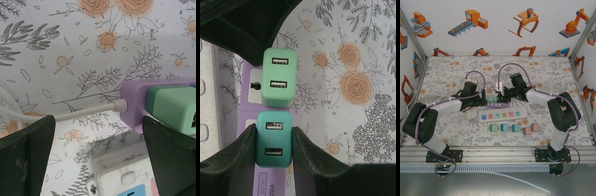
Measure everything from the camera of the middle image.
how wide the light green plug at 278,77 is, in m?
It measures about 0.025 meters.
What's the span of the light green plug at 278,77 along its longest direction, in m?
0.045 meters or so.
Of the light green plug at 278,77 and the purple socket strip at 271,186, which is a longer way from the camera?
It's the purple socket strip.
